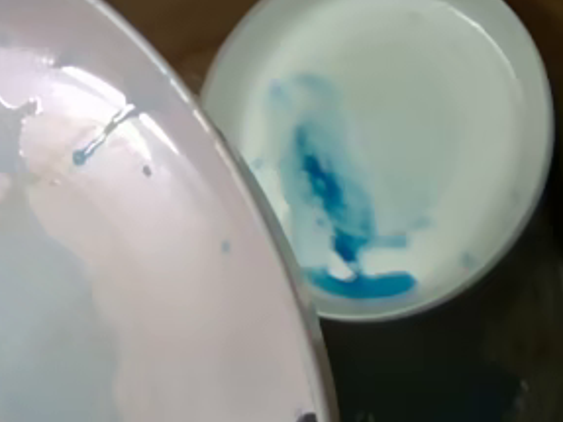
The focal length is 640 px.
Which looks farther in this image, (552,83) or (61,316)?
(552,83)

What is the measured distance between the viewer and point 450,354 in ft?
0.979

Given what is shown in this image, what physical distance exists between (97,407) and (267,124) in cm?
25.5

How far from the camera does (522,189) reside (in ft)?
0.912

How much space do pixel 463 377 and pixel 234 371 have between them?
221 millimetres

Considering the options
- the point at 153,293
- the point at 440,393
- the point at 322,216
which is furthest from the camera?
the point at 322,216

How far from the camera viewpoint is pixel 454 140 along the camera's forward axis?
31.4 cm

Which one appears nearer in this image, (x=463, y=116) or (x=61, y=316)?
(x=61, y=316)

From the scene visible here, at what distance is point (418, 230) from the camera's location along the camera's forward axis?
1.031ft

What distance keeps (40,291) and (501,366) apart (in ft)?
0.749

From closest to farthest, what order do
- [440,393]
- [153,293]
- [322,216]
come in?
[153,293], [440,393], [322,216]

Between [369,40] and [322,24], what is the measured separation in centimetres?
2.7

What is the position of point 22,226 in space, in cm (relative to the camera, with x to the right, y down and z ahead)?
(-4.7, 0.3, 12.2)

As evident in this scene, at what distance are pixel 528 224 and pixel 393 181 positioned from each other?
70mm

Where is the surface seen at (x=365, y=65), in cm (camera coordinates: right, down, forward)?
(4.6, -7.8, 33.7)

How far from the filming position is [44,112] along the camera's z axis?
117 millimetres

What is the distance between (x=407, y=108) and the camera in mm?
327

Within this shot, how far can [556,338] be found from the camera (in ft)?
0.913

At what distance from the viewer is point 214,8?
42.6 centimetres

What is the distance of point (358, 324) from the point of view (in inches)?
12.71

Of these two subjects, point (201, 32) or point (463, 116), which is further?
point (201, 32)

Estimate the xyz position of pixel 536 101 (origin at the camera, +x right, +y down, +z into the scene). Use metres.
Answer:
(0.116, -0.050, 0.278)

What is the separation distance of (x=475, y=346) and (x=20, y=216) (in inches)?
9.09
